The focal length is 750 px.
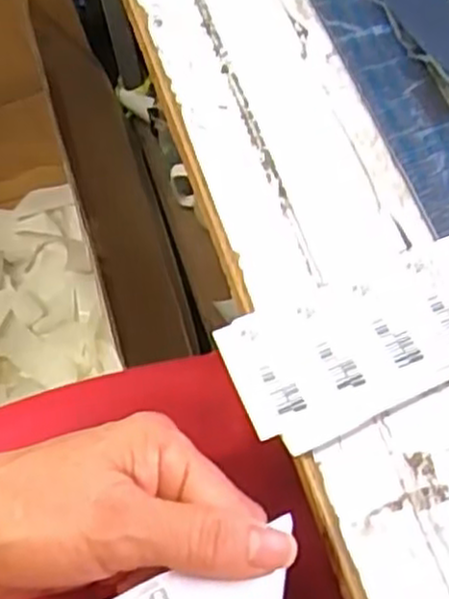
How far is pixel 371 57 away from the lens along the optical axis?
38.6 centimetres

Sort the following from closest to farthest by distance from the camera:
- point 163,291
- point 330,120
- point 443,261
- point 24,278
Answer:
point 443,261 → point 330,120 → point 163,291 → point 24,278

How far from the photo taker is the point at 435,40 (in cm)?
38.4

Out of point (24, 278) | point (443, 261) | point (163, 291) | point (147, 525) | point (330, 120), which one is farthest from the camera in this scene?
point (24, 278)

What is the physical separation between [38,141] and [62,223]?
136 mm

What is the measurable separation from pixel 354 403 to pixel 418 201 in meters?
0.108

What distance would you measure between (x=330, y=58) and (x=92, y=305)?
0.758 meters

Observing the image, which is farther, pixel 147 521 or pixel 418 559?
pixel 418 559

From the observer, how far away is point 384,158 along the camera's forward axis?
361 mm

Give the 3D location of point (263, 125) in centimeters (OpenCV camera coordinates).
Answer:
(2.0, -8.7, 37.4)

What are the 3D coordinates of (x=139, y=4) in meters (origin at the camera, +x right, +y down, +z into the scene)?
(-0.047, -0.163, 0.409)

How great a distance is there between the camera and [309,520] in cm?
38.5

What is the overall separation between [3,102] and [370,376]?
2.849 ft

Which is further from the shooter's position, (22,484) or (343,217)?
(343,217)

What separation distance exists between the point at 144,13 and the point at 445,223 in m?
0.199

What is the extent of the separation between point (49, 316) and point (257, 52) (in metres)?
0.749

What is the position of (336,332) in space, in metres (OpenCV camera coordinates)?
(0.047, 0.014, 0.311)

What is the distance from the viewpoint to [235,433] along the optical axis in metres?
0.393

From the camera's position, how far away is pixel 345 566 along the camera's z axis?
291 millimetres

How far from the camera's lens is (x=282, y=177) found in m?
0.361

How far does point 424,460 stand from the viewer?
301 mm

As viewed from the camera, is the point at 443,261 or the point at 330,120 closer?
the point at 443,261

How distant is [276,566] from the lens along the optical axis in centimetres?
25.9
